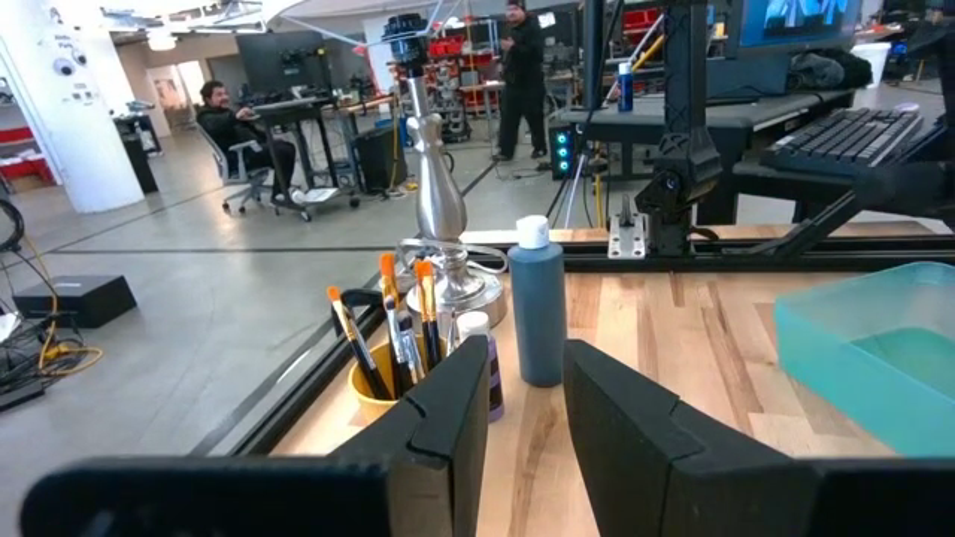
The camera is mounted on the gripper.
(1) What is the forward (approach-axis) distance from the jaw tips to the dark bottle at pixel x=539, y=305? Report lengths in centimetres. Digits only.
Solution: 30.0
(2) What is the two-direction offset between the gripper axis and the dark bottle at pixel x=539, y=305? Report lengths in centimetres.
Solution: right by 4.0; down by 11.9
